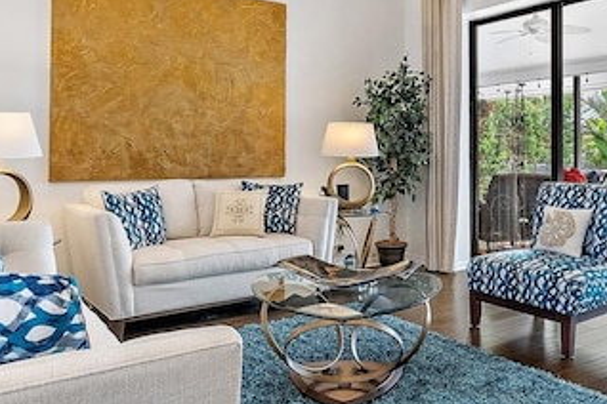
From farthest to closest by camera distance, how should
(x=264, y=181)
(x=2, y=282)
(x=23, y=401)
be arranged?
(x=264, y=181)
(x=2, y=282)
(x=23, y=401)

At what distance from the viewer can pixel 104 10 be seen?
4286 mm

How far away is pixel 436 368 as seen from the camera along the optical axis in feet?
9.58

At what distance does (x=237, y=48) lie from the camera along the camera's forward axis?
4816 millimetres

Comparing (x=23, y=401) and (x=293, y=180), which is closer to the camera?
(x=23, y=401)

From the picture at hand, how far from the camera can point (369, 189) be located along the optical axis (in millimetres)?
5515

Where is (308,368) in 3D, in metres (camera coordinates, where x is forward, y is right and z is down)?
(2.84, 0.04, 0.76)

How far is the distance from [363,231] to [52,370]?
14.5ft

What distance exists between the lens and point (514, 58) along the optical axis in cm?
497

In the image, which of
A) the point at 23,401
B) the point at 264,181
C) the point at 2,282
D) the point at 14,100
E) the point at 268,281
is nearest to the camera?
the point at 23,401

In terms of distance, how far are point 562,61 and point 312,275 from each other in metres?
3.02

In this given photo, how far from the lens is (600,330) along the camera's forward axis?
3525 mm

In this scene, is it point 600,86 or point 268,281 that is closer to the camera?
point 268,281

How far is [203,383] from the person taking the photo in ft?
3.95

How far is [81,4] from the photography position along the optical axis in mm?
4215

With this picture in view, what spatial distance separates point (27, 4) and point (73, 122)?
0.84m

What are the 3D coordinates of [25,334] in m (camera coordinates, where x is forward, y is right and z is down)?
(1.33, -0.57, 0.27)

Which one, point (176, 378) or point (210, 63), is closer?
point (176, 378)

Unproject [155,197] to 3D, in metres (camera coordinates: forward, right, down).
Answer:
(4.26, -1.00, -0.05)

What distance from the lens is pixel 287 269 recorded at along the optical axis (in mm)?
3043

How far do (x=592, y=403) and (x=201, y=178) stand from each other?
3.23 metres

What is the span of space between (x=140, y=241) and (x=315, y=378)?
5.84ft

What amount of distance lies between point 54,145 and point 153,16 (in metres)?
1.17
